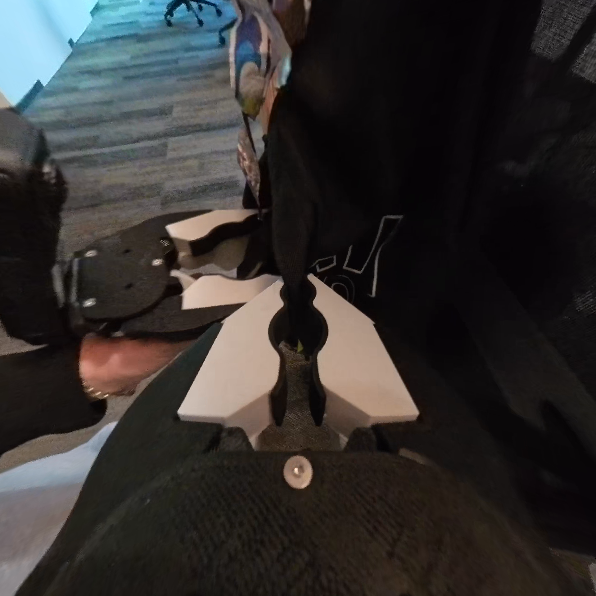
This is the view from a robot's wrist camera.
Question: How far does the camera sit from the spot at (78, 15) in cm?
Answer: It's about 299.2 cm away.

Question: If I drew a straight line from the spot at (62, 154) to the spot at (178, 384), how long would it be in cm?
Answer: Best guess: 250.9 cm.

Question: The spot at (566, 432) or the spot at (267, 355), farther from camera?
Answer: The spot at (566, 432) is more distant.

Question: Checking: how far is the spot at (267, 355) from the spot at (214, 183) in cm?
Answer: approx 164.5 cm

Question: How far does the camera sit from the spot at (62, 154) in cm?
Answer: I'd estimate 172.4 cm.

Question: Need depth of the spot at (178, 384) from the camera. (in cm)
Answer: The depth is 7.2 cm.

Question: What's the camera's distance to the spot at (302, 32) in cm?
Answer: Maybe 8.9 cm.

